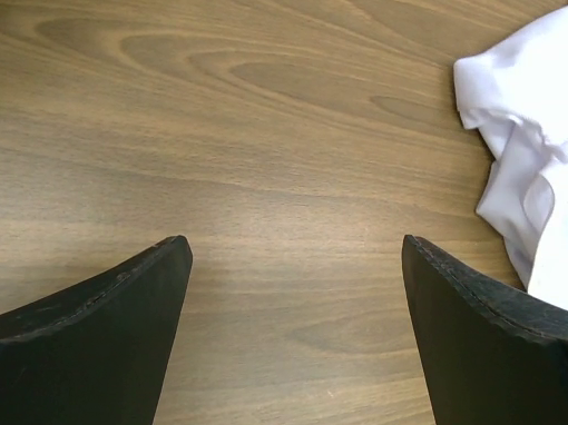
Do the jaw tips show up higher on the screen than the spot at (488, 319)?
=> yes
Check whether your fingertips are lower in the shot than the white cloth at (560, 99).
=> yes
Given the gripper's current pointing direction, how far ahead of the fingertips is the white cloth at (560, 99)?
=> 182 mm
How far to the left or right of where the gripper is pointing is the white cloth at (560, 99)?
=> right: 194 mm
